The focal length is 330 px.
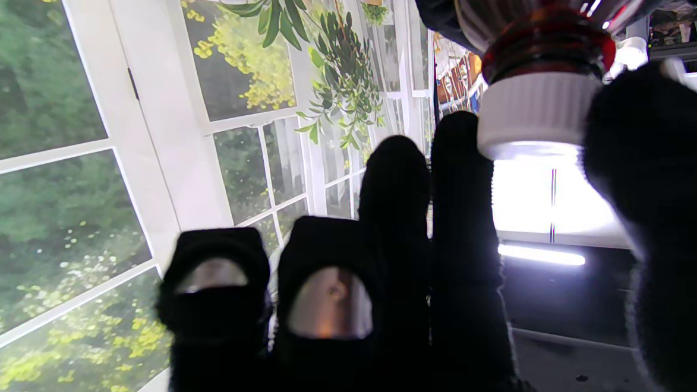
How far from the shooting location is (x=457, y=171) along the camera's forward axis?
99 mm

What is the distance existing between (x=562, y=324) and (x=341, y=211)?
3.046m

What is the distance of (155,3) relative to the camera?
419 millimetres

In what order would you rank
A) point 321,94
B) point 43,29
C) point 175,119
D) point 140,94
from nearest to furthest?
point 43,29
point 140,94
point 175,119
point 321,94

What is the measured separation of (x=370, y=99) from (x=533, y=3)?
866 mm

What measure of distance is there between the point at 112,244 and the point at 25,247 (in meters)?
0.080

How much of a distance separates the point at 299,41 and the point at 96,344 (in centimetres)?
58.1

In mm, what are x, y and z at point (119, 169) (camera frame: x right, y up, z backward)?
(-286, 33, -415)

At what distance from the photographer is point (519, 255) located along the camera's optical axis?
341.4 cm

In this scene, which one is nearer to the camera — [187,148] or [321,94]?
[187,148]

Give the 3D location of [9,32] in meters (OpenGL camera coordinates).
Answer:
(-0.333, 0.161, -0.321)

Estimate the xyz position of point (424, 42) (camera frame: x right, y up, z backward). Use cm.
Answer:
(29.0, 58.4, -120.6)

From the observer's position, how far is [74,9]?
35.8 centimetres

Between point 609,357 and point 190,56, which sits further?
point 609,357

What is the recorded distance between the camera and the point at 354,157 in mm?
877

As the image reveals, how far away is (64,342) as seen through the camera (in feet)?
1.298

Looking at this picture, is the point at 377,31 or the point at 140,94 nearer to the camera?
the point at 140,94

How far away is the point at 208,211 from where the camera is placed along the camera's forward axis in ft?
1.730

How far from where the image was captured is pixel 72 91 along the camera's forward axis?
36.7 cm

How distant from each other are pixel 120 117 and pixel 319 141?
39.6 centimetres

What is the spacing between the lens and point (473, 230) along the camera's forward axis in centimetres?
9.8

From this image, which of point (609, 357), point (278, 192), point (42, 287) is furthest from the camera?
point (609, 357)

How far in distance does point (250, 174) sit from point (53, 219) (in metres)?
0.272
